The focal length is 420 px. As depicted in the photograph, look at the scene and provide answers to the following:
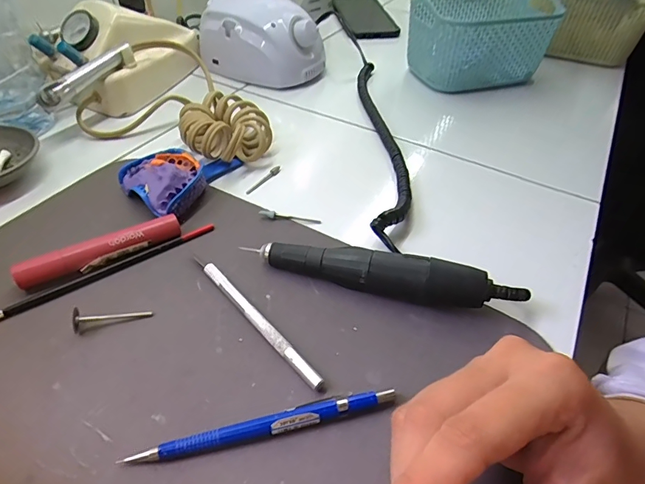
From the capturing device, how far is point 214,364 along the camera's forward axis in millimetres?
244

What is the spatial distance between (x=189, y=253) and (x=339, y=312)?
0.118m

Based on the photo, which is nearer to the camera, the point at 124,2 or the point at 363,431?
the point at 363,431

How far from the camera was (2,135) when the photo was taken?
0.377 m

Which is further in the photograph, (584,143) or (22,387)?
(584,143)

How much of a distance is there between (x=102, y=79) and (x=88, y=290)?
0.251 m

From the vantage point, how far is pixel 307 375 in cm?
23.2

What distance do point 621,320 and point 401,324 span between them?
53.08 inches

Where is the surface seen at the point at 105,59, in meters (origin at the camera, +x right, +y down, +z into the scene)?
(-0.215, -0.181, 0.414)

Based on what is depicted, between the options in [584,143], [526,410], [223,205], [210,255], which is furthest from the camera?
[584,143]

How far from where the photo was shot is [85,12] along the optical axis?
0.425 m

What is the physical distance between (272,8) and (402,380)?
441mm

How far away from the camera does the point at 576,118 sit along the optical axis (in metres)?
0.656

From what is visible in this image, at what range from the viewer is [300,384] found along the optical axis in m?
0.235

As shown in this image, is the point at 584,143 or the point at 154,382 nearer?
the point at 154,382

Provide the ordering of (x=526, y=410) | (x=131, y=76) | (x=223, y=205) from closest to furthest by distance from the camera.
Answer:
(x=526, y=410)
(x=223, y=205)
(x=131, y=76)

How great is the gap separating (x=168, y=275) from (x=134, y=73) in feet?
0.854

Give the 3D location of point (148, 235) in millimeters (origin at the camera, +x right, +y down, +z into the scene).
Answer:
(-124, -5, 298)

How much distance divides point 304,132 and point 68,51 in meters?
0.249

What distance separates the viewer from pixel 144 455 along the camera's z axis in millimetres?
201

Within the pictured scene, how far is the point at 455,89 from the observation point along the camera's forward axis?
0.501 metres

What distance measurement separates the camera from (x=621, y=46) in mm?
561

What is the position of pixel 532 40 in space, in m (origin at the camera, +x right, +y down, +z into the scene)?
(0.237, -0.228, 0.472)
